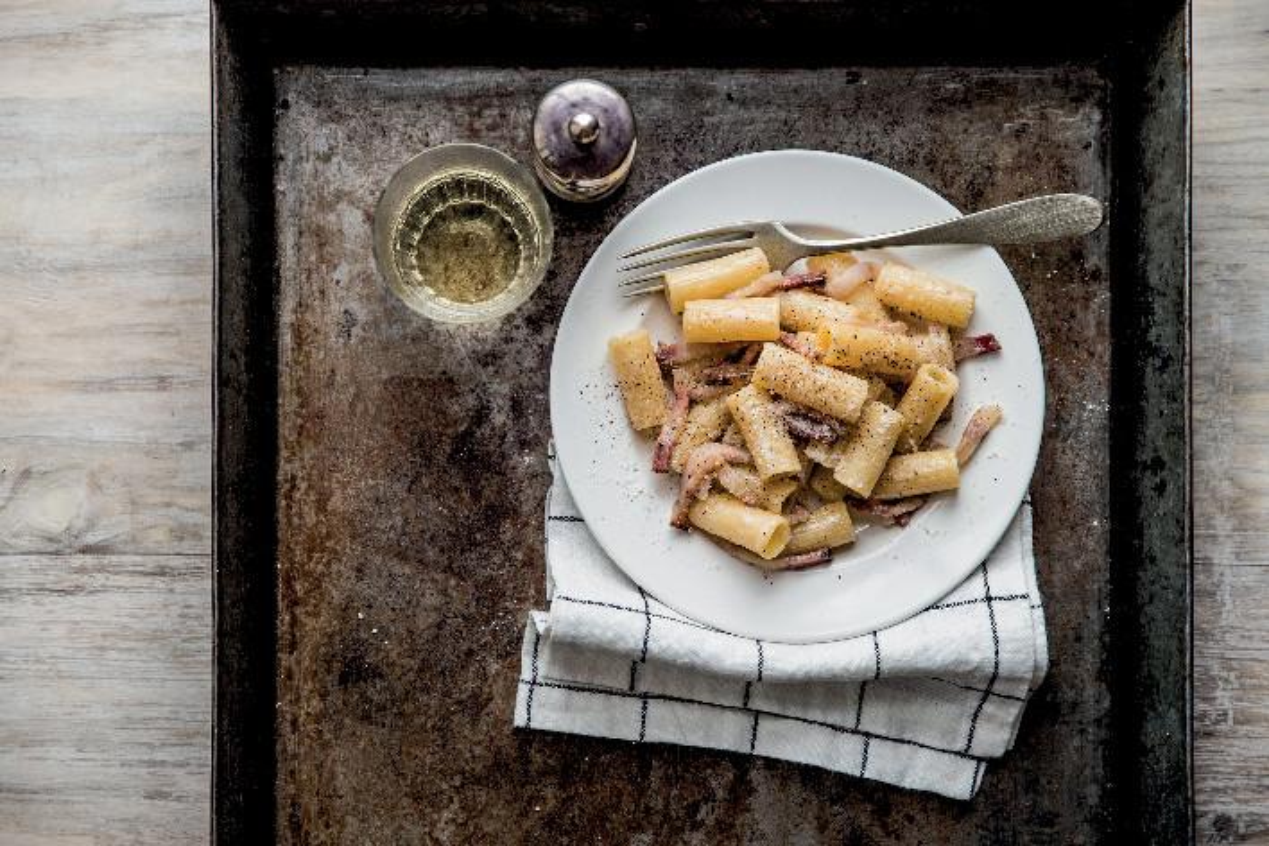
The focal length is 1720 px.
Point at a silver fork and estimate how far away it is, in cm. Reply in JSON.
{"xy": [794, 248], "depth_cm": 72.7}
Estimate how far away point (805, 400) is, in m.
0.713
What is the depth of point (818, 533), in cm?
72.3
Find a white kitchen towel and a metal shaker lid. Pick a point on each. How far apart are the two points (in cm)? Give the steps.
White kitchen towel: pixel (787, 689), depth ≈ 74.5 cm
Metal shaker lid: pixel (583, 140), depth ≈ 70.4 cm
Gap across the image ≈ 24.6 cm
Depth gap = 74.5 - 70.4 = 4.1 cm
Total distance = √(gap across the image² + depth gap²) = √(24.6² + 4.1²) = 24.9 cm
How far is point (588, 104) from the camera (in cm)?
70.9
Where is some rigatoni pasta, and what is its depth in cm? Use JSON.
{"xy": [803, 400], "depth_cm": 71.4}
